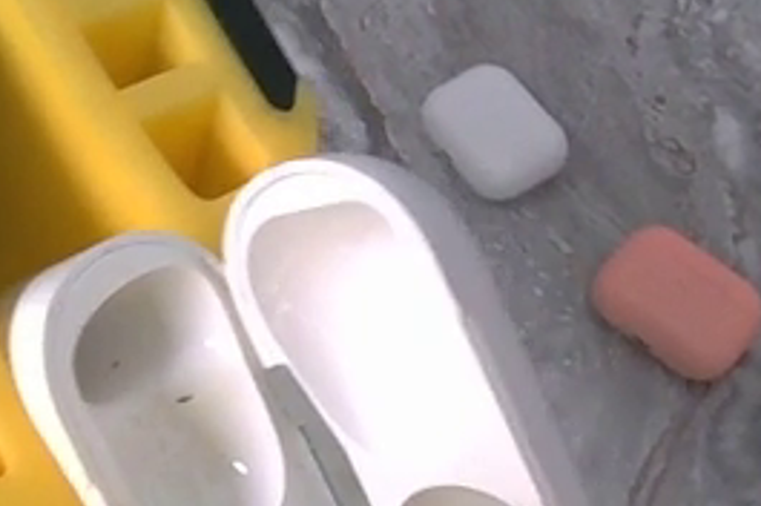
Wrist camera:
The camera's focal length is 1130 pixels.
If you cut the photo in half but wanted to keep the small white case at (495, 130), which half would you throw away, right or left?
Left
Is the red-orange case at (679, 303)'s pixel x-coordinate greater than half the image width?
Yes
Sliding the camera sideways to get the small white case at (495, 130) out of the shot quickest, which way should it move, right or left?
Left
